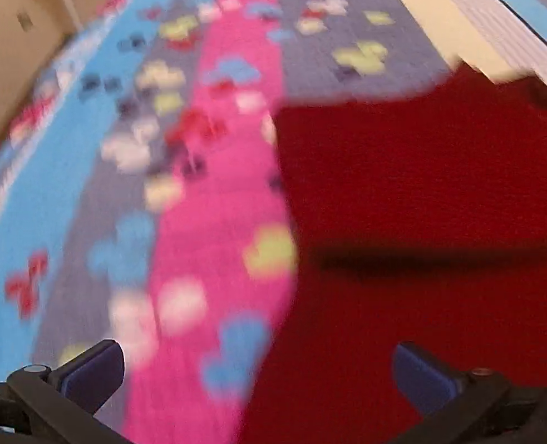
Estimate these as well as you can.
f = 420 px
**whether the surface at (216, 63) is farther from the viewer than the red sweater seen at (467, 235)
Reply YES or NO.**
YES

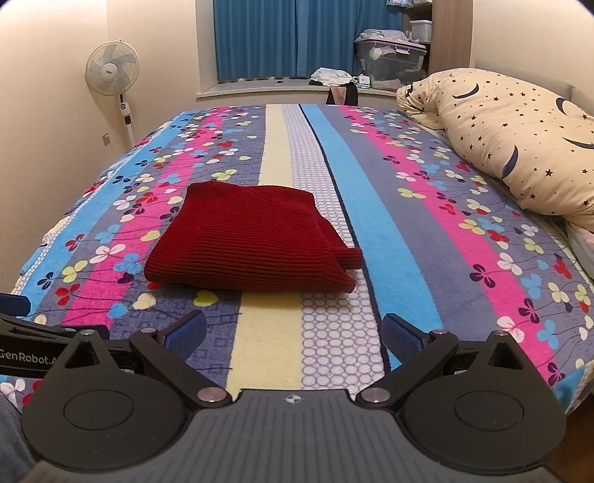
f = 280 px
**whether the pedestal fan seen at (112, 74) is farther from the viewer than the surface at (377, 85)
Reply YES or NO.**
NO

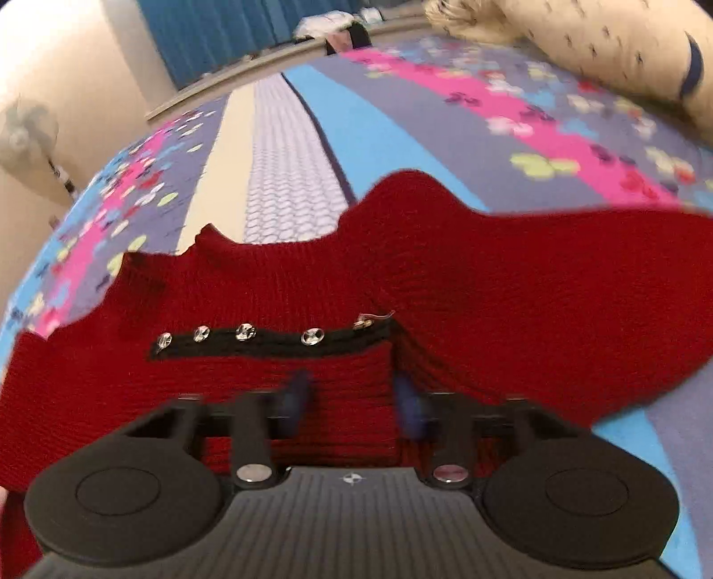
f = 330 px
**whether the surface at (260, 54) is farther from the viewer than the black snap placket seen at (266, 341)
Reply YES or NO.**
YES

